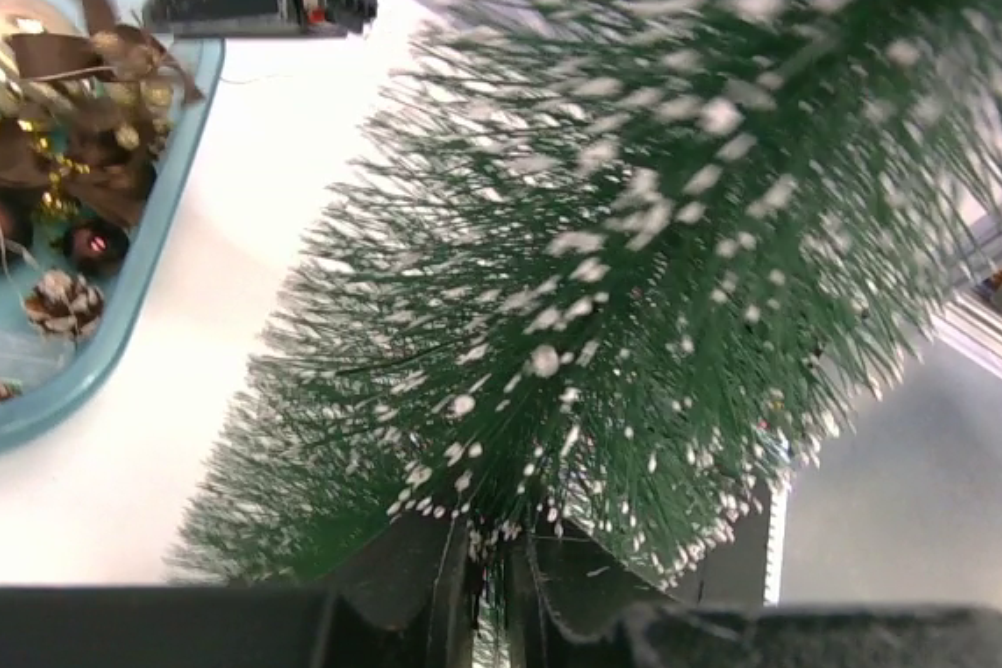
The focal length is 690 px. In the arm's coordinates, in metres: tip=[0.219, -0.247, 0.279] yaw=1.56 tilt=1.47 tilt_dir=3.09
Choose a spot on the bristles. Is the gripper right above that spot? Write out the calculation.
Bristles: pixel (616, 279)
Where the gripper would land: (488, 473)
Offset right in the picture ~ -0.001 m
Offset up in the picture ~ 0.005 m
Picture right, in the arm's axes = (cos(yaw), sin(yaw)) = (cos(1.56), sin(1.56)) = (0.011, 1.000)
Picture up, in the arm's axes = (-sin(yaw), cos(yaw)) = (-1.000, 0.011)
Move = offset right * picture right + offset up * picture up = -0.001 * (0.011, 1.000) + 0.005 * (-1.000, 0.011) = (-0.005, -0.001) m
Goal = tip + move = (0.219, -0.247) + (-0.005, -0.001) = (0.214, -0.248) m
Length of the move = sqrt((-0.005)**2 + (-0.001)**2) = 0.005 m
Lined up (within 0.02 m)? 0.005 < 0.02, so yes
